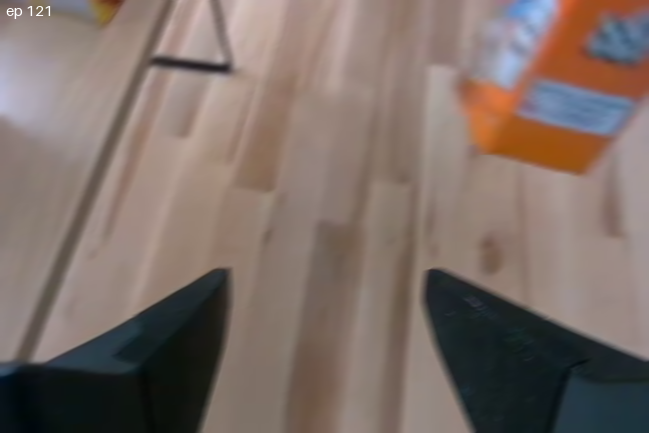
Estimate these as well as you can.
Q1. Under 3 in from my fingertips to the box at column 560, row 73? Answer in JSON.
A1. {"value": false}

